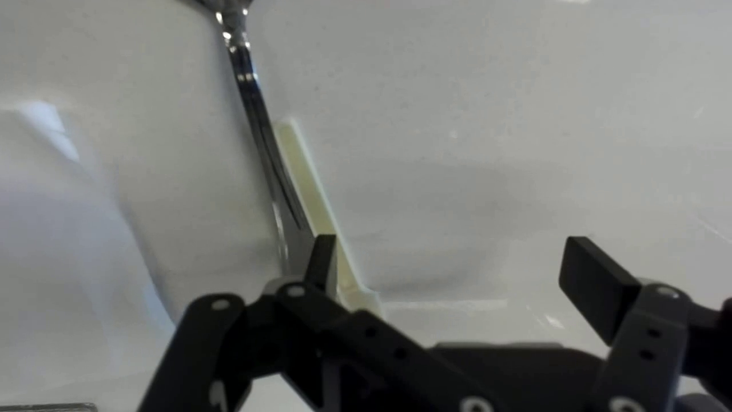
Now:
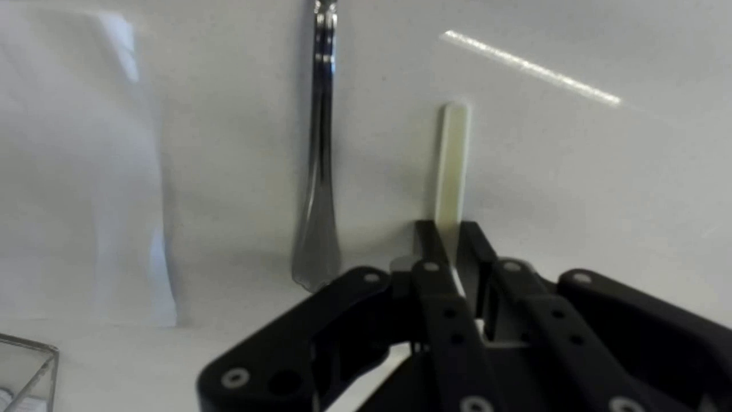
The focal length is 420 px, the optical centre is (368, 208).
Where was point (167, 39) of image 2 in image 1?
[93, 109]
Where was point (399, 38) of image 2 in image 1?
[317, 47]
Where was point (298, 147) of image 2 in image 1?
[253, 173]
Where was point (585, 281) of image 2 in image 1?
on the gripper
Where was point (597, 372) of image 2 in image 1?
on the gripper
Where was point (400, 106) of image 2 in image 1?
[338, 110]
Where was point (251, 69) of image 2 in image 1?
[184, 115]
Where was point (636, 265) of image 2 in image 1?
[603, 193]
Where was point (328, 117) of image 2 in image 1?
[272, 139]
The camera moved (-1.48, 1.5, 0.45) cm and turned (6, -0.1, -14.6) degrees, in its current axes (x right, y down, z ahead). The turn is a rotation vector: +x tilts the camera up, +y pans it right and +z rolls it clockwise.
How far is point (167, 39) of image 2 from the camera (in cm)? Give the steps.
Same point in image 1: (93, 109)
Lens distortion: small
Corrected for the turn = (93, 109) rotated by (-6, 0.1, 14.6) degrees = (129, 90)
Shift in y = 90 - 39 = 51 px
Pixels from centre = 90 - 208 = -118 px
Depth = (focal length * move down - pixels from centre * move ahead) / shift = (420 * 1.5 - (-118) * 0.45) / 51 = (630 - (-53.1)) / 51 = 683.1 / 51 = 13.4 cm
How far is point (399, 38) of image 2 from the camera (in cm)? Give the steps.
Same point in image 1: (317, 47)
Lens distortion: small
Corrected for the turn = (317, 47) rotated by (-6, 0.1, 14.6) degrees = (355, 88)
Shift in y = 88 - 38 = 50 px
Pixels from centre = 88 - 208 = -120 px
Depth = (focal length * move down - pixels from centre * move ahead) / shift = (420 * 1.5 - (-120) * 0.45) / 50 = (630 - (-54)) / 50 = 684 / 50 = 13.7 cm
